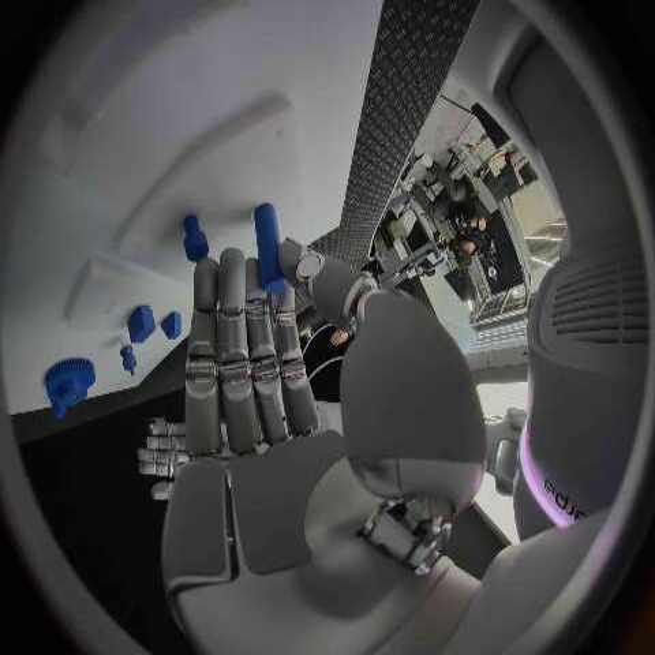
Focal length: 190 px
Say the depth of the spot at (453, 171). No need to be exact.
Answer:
Roughly 158 centimetres
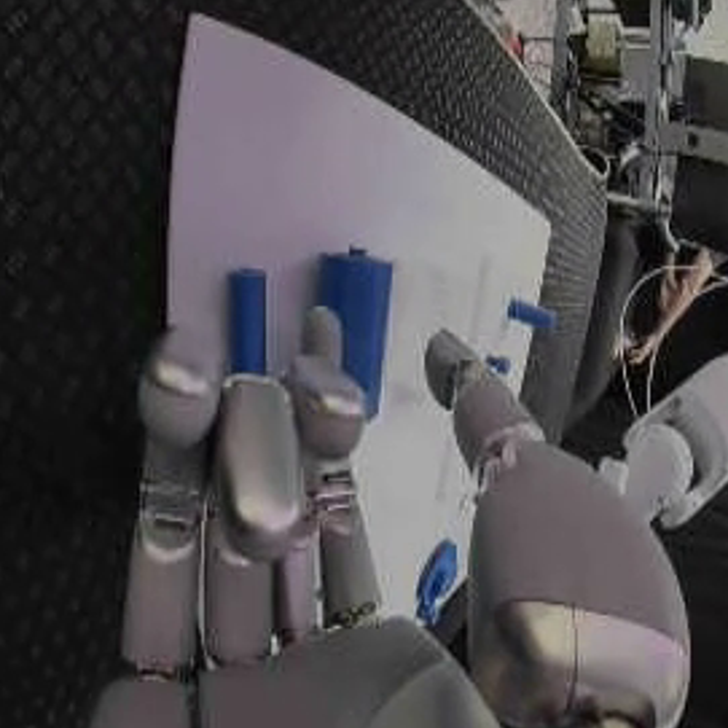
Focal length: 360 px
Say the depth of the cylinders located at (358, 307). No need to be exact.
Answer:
Roughly 15 centimetres
